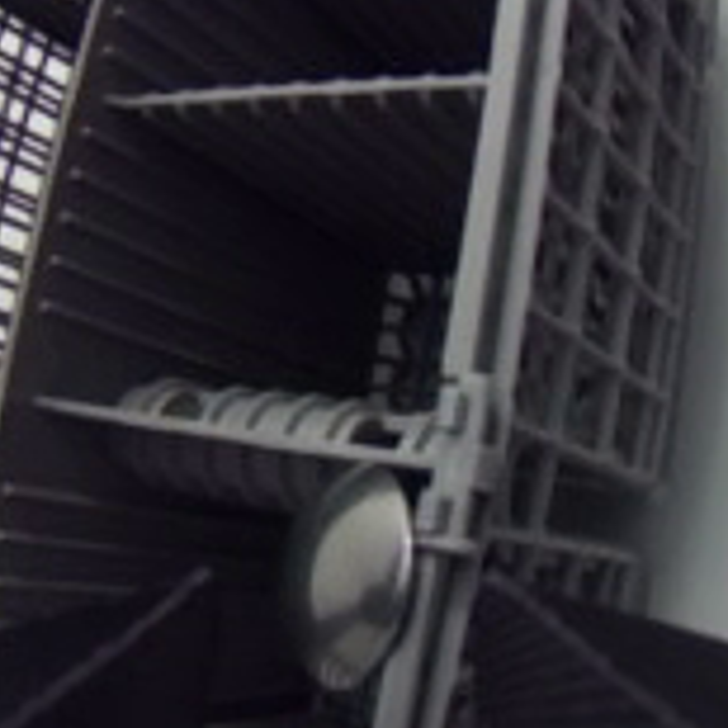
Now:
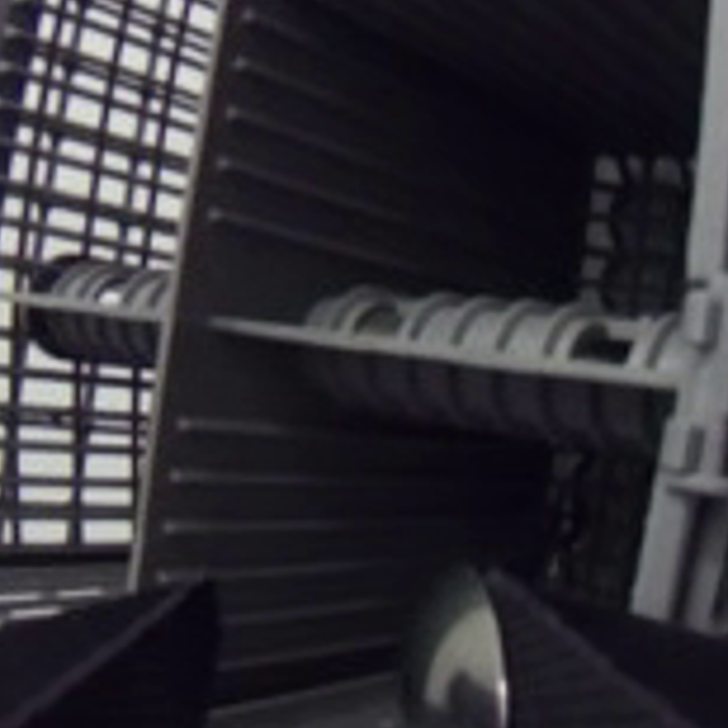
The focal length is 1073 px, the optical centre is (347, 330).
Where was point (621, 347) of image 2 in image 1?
[393, 436]
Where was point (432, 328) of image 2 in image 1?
[230, 415]
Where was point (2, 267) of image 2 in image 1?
out of view
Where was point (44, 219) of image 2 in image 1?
out of view
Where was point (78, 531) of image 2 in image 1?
out of view
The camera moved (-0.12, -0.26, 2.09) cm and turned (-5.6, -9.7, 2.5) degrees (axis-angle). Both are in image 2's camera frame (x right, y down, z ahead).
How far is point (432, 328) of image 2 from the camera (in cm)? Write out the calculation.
Match in image 1: (230, 415)
Lens distortion: small
Corrected for the turn = (230, 415) rotated by (5.6, 9.7, -2.5) degrees = (414, 311)
Shift in x = 414 - 432 = -18 px
Pixels from centre = 414 - 347 = 67 px
Depth = (focal length * move right - pixels from centre * move ahead) / shift = (1073 * (-0.12) - 67 * 2.09) / (-18) = (-128.76 - 140.03) / (-18) = -268.79 / (-18) = 14.9 cm
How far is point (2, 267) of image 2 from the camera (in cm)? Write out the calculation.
Match in image 1: out of view, so can't triangulate
Depth: about 19.6 cm
